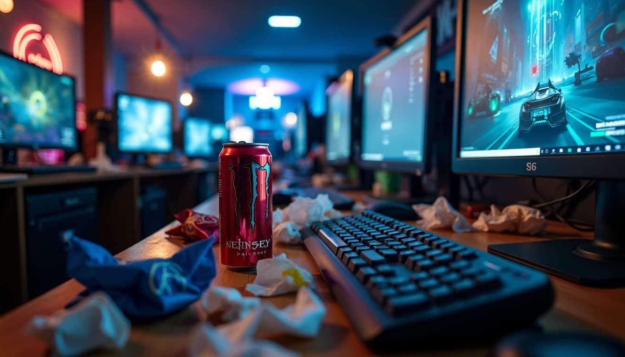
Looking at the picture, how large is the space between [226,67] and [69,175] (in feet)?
22.0

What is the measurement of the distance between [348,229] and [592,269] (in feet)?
1.09

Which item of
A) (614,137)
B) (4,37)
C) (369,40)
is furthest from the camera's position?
(369,40)

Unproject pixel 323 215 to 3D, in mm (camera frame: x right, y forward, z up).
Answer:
(25, 815, -84)

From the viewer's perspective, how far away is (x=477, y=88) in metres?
0.76

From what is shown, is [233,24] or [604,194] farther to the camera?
[233,24]

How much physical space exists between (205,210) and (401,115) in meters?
0.70

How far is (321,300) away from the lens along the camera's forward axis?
40 centimetres

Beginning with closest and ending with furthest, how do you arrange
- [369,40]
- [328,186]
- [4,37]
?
1. [328,186]
2. [4,37]
3. [369,40]

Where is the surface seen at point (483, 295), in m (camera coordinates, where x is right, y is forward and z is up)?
(0.14, 0.30, -0.10)

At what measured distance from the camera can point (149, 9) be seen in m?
5.01

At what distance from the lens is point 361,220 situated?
0.66 metres

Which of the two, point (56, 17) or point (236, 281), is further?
point (56, 17)

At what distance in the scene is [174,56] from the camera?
6776 mm

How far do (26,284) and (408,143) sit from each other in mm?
1503

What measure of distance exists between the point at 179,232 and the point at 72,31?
605 centimetres

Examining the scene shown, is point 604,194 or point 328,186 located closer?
point 604,194

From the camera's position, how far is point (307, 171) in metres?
3.52

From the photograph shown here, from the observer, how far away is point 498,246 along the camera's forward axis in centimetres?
58

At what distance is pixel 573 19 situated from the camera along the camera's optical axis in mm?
518

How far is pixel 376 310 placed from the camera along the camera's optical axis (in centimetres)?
30

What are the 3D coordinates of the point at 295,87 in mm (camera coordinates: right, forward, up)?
(-498, 10629, 2699)

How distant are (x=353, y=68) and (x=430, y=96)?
6.23 m
